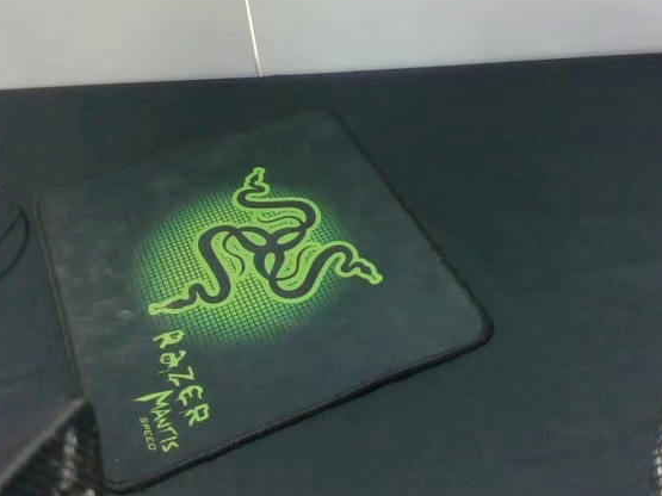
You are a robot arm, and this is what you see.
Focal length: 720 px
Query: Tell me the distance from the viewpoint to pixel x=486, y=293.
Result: Depth: 18 inches.
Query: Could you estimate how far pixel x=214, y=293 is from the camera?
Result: Around 19 inches.
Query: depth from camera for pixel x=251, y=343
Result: Maybe 18 inches.
